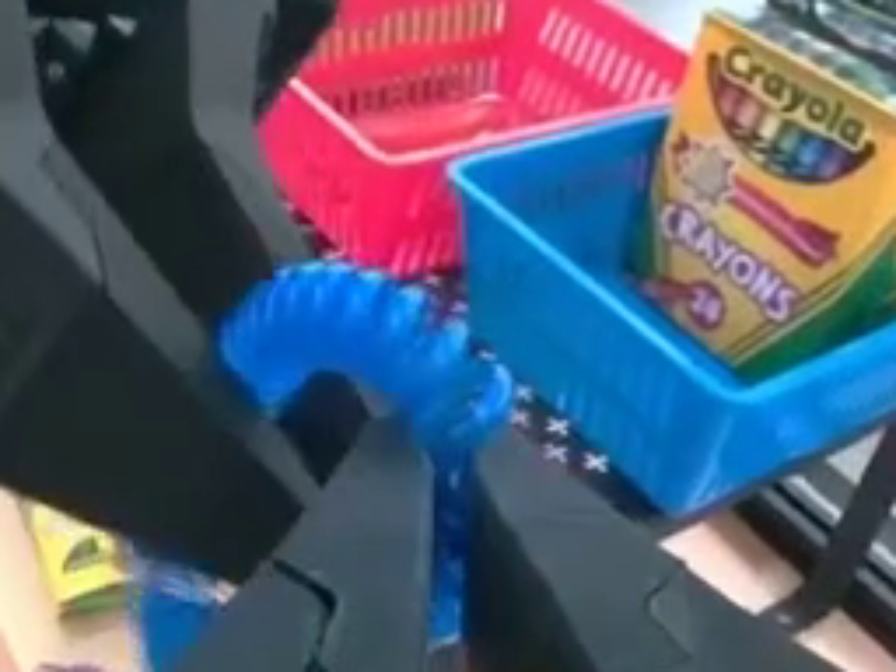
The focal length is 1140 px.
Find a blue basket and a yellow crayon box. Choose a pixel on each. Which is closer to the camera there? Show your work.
Blue basket: pixel (701, 435), depth: about 26.7 cm
Yellow crayon box: pixel (813, 141), depth: about 30.6 cm
Compare the depths: 26.7 < 30.6
Closer to the camera: blue basket
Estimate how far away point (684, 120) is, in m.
0.344
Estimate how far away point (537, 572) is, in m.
0.074
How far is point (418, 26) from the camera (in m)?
0.440
